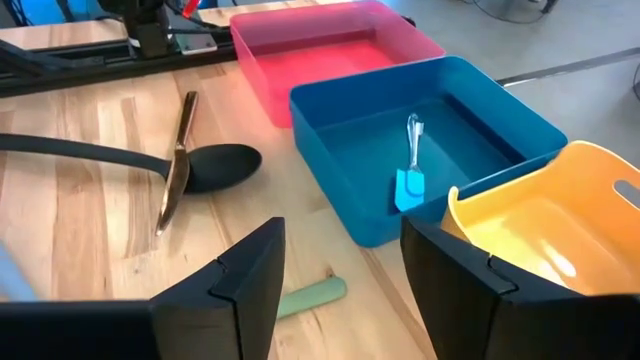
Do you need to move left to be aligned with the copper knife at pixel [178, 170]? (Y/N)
Y
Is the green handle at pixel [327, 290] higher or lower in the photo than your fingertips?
The green handle at pixel [327, 290] is lower in the photo.
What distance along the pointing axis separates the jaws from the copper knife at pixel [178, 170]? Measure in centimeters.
Looking down the gripper's axis, the fingertips are behind the copper knife at pixel [178, 170] by 21.3 cm.
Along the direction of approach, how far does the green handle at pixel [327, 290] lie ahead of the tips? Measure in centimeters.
In the gripper's forward direction, the gap from the tips to the green handle at pixel [327, 290] measures 12.6 cm.
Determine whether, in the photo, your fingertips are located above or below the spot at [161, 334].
The fingertips appear above the spot at [161, 334] in the photo.
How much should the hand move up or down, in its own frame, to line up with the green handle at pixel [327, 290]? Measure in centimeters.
In the end effector's frame, the vertical correction needed to align with the green handle at pixel [327, 290] is 12.9 cm down.
